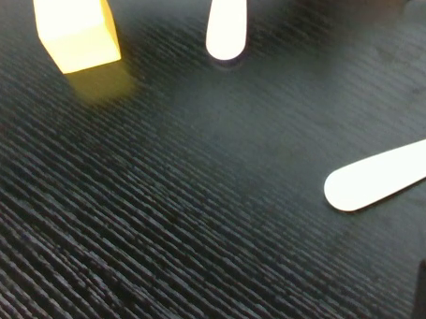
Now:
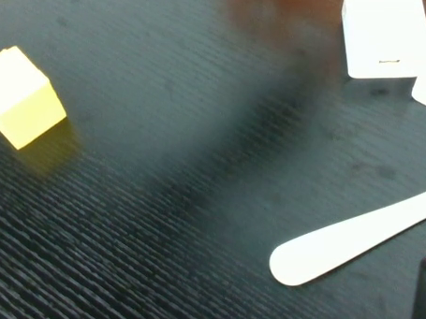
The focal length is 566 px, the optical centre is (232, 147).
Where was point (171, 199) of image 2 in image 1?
[222, 124]
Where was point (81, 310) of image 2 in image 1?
[136, 230]
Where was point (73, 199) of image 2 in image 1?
[124, 124]
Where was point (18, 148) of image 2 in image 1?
[66, 73]
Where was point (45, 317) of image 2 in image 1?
[101, 237]
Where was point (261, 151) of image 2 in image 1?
[315, 75]
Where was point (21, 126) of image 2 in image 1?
[70, 50]
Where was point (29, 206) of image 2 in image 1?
[81, 130]
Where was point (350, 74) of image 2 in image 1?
out of view
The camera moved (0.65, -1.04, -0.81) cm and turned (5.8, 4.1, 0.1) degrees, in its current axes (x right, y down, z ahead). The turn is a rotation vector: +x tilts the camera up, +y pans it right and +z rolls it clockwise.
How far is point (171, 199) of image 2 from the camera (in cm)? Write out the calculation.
In image 1: (222, 124)
Lens distortion: small
Without the rotation = (222, 124) rotated by (-5.8, -4.1, -0.1) degrees = (181, 181)
Disparity in y = 181 − 199 = -18 px
Pixels from centre = 181 − 147 = 34 px
Depth = (focal length × move down − pixels from centre × move ahead) ÷ disparity = (566 × (-1.04) − 34 × (-0.81)) ÷ (-18) = (-588.64 − (-27.54)) ÷ (-18) = -561.1 ÷ (-18) = 31.2 cm
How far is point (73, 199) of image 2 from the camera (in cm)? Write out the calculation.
In image 1: (124, 124)
Lens distortion: small
Without the rotation = (124, 124) rotated by (-5.8, -4.1, -0.1) degrees = (81, 182)
Disparity in y = 182 − 199 = -17 px
Pixels from centre = 182 − 147 = 35 px
Depth = (focal length × move down − pixels from centre × move ahead) ÷ disparity = (566 × (-1.04) − 35 × (-0.81)) ÷ (-17) = (-588.64 − (-28.35)) ÷ (-17) = -560.29 ÷ (-17) = 33.0 cm
